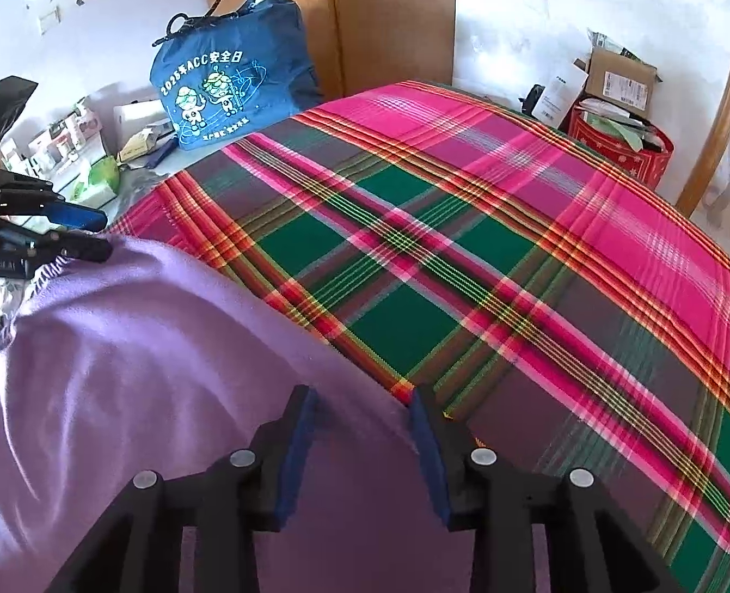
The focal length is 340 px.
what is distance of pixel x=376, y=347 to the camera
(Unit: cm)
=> 14.2 cm
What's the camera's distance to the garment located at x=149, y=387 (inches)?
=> 5.1 in
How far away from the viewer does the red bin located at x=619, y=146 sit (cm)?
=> 56.8 cm
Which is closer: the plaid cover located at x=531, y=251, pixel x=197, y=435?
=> pixel x=197, y=435
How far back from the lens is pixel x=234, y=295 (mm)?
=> 152 mm
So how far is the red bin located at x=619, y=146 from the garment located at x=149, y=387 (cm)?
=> 93.1 cm
